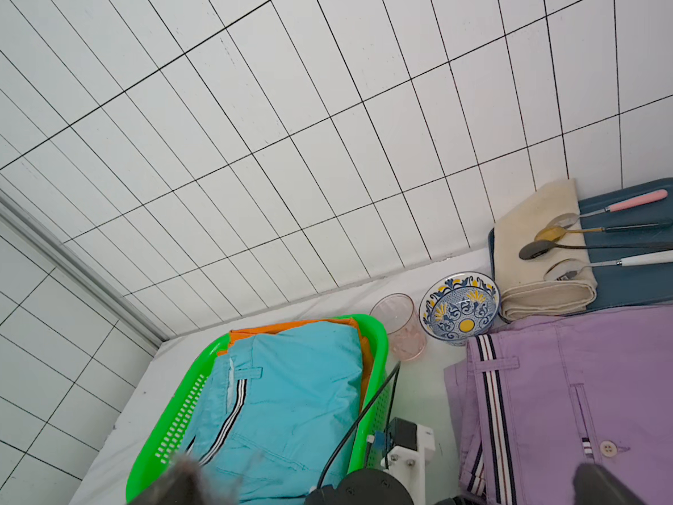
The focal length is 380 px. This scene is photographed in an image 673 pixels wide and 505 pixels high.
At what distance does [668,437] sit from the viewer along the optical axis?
12.52 inches

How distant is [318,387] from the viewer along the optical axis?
51.1cm

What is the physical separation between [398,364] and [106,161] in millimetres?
596

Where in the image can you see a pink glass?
(397,326)

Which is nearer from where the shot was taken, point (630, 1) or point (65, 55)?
point (630, 1)

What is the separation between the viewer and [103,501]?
0.72 metres

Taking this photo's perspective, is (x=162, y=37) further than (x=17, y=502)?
No

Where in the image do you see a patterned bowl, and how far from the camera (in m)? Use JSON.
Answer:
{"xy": [458, 309], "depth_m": 0.571}

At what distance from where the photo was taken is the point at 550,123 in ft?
1.76

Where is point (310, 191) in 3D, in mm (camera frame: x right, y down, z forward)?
(-40, -99, 694)

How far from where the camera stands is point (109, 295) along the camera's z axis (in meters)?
0.95

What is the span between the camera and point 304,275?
0.82 m

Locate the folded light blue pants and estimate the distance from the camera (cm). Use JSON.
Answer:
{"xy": [294, 397], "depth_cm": 52.7}

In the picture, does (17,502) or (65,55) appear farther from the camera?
(17,502)

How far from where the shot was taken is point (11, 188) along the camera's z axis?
80.6cm

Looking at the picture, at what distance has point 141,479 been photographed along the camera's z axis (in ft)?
1.83

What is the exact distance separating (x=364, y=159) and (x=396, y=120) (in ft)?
0.27

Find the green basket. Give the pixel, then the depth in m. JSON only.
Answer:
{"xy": [152, 457], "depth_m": 0.578}

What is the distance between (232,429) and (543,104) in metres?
0.62

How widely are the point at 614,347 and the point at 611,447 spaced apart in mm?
107

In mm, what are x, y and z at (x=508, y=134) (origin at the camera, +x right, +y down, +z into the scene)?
(267, -169, 562)
